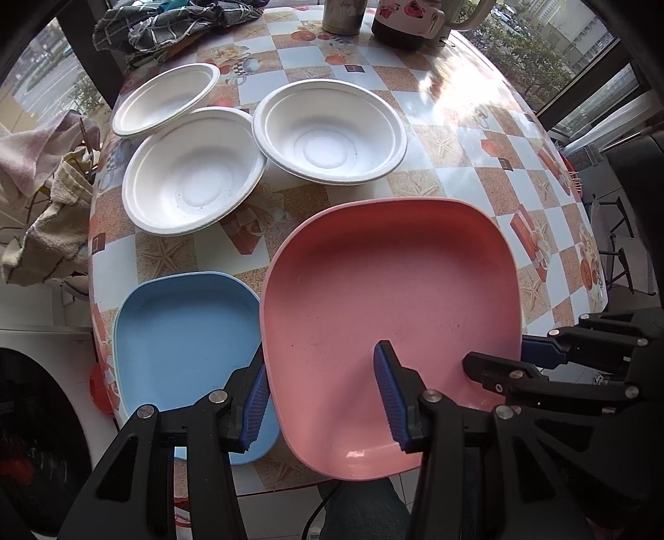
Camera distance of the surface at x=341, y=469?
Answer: It's about 4.5 in away.
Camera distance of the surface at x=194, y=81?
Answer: It's about 7.9 in away.
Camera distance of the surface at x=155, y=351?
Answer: It's about 6.7 in away.
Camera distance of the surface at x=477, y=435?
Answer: It's about 2.4 in away.
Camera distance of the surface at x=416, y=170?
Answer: It's about 9.2 in away.
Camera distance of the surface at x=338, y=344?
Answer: It's about 5.3 in away.
